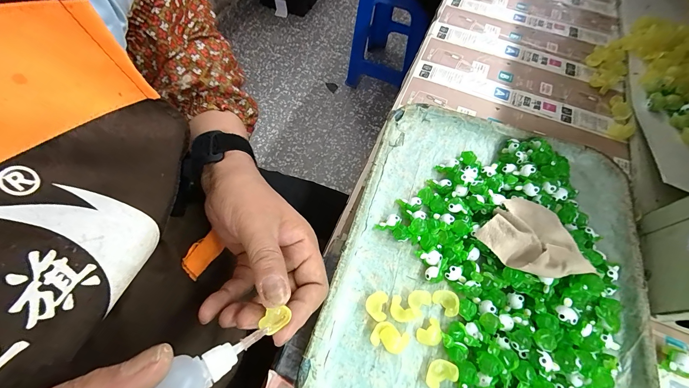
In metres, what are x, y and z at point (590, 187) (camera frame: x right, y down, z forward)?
(0.278, -0.008, 0.332)

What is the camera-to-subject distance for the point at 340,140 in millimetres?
1299

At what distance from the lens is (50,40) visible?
0.507 ft

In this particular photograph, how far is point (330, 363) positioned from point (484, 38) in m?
0.503

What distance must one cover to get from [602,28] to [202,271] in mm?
704

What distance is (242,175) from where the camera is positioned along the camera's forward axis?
23.4cm

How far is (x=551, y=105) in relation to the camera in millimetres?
398

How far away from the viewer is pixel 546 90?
16.19 inches

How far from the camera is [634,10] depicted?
0.503 metres

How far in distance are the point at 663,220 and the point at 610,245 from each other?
50 mm

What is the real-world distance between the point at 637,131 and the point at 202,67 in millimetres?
512

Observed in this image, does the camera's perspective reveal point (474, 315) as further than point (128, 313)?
Yes

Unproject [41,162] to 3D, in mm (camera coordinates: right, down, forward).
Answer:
(-164, -17, 159)

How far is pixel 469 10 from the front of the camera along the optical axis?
1.695 ft

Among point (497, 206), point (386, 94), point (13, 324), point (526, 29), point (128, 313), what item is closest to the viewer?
point (13, 324)

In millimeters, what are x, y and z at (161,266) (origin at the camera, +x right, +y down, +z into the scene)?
(-151, 60, 242)

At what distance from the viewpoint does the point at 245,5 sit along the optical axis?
1757 millimetres

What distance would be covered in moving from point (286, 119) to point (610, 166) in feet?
3.981

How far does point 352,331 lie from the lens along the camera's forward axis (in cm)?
24.9

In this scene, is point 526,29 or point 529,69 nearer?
point 529,69

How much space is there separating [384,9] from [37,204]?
172.0 centimetres

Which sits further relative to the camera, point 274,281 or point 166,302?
point 166,302

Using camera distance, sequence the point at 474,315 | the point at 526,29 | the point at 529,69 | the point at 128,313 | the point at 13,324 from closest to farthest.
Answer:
the point at 13,324
the point at 128,313
the point at 474,315
the point at 529,69
the point at 526,29
